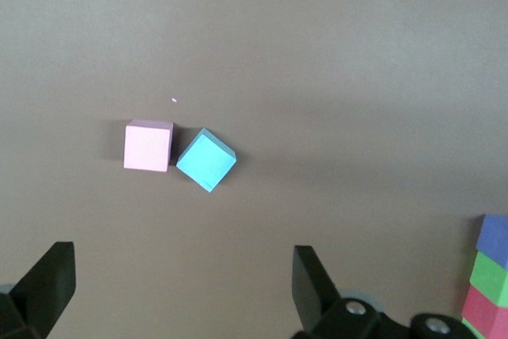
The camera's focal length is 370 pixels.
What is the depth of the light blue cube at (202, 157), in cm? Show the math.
True span ≈ 6.5 cm
Edge pixels: (189, 146), (224, 175)
Span in the image = √((224 - 189)² + (175 - 146)²) = 45 px
Depth = focal length × true span / span in the image = 370 × 6.5 / 45 = 53.4 cm
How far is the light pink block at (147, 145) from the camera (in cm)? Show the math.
True span ≈ 6.9 cm
Edge pixels: (145, 170), (150, 121)
Span in the image = √((150 - 145)² + (170 - 121)²) = 49 px
Depth = focal length × true span / span in the image = 370 × 6.9 / 49 = 52.1 cm
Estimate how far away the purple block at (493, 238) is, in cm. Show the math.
True span ≈ 7.0 cm
Edge pixels: (493, 214), (493, 260)
Span in the image = 260 - 214 = 46 px
Depth = focal length × true span / span in the image = 370 × 7.0 / 46 = 56.3 cm
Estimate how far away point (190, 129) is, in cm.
56.7
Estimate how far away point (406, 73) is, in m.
0.56
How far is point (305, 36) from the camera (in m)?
0.55
